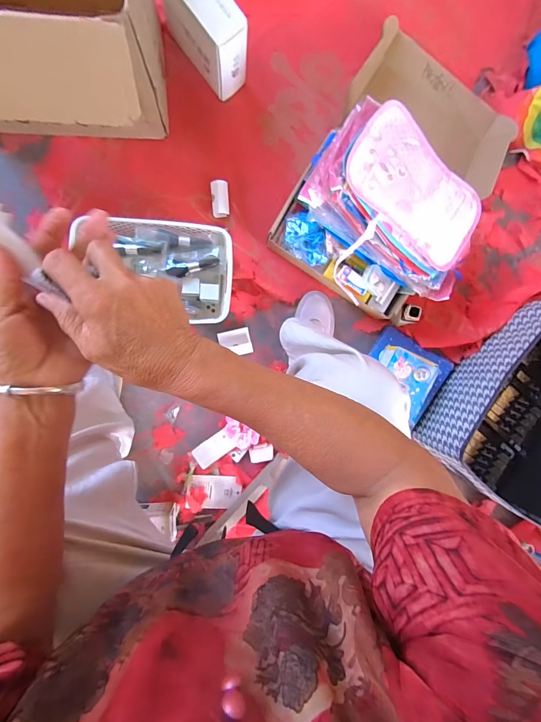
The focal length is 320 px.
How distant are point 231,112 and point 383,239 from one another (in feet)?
1.512

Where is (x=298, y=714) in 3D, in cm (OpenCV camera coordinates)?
(1.3, 16.0, 15.1)

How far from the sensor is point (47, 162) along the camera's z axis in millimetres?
674

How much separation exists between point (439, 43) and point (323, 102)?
1.151ft

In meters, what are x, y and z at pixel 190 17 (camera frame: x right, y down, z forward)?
(-0.148, -0.635, 0.584)

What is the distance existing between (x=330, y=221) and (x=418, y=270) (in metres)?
0.196

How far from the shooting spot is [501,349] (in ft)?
2.264

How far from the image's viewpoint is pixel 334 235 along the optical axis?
636mm

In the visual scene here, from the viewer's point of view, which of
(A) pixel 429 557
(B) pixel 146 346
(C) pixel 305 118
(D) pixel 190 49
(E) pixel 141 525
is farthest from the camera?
(C) pixel 305 118

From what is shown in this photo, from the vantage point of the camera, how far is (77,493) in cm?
34.9

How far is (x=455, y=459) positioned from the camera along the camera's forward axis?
64.1 cm

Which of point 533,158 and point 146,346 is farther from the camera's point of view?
point 533,158

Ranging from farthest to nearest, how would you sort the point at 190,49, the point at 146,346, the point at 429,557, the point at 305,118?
the point at 305,118, the point at 190,49, the point at 146,346, the point at 429,557

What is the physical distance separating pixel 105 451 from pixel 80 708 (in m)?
0.326

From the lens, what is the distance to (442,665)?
0.146m

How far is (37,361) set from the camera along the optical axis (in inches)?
9.72

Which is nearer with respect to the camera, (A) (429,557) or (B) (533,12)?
(A) (429,557)

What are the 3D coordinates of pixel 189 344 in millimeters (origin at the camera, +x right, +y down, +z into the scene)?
(-61, -12, 246)

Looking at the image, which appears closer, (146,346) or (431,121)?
(146,346)

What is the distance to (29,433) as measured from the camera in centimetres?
24.8

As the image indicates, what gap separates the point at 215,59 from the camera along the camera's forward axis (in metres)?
0.611

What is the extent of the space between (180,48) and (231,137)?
0.720ft

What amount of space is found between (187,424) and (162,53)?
0.812m
